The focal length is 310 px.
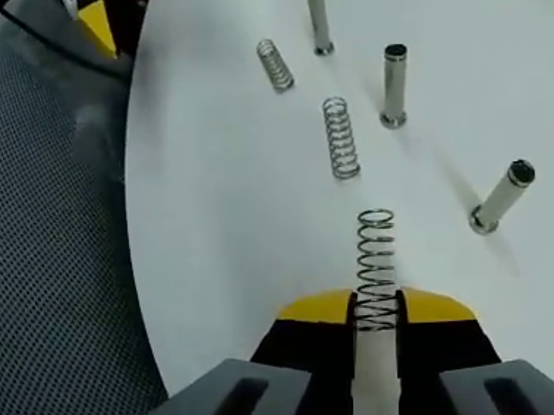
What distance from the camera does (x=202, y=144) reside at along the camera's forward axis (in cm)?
21.8

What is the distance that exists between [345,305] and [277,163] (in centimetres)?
11.4

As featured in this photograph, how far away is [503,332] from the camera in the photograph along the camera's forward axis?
4.58 inches

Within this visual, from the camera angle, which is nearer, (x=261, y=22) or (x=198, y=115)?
(x=198, y=115)

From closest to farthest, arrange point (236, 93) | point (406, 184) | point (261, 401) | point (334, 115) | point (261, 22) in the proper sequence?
point (261, 401) → point (406, 184) → point (334, 115) → point (236, 93) → point (261, 22)

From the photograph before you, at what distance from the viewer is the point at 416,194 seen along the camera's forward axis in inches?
6.26

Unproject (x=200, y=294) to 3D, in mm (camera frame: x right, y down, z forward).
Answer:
(-47, 51, 175)

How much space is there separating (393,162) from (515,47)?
162 millimetres

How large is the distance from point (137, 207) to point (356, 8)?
256 mm

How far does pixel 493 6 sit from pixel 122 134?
1.271ft

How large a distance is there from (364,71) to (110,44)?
0.190 m

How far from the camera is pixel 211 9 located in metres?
0.307

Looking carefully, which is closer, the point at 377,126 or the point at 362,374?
the point at 362,374

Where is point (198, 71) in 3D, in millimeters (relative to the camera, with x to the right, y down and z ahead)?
(-77, -117, 258)

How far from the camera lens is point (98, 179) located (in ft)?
0.799

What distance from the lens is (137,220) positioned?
0.211 meters

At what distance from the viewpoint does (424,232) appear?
150 millimetres

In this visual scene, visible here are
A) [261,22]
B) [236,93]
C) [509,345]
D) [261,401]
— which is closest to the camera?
[261,401]

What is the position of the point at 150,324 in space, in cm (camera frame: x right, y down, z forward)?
(-8.4, 7.5, 17.7)

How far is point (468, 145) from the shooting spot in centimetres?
15.9

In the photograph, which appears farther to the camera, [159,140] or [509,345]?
[159,140]

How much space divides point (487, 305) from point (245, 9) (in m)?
0.340

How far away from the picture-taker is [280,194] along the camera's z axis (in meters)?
0.184
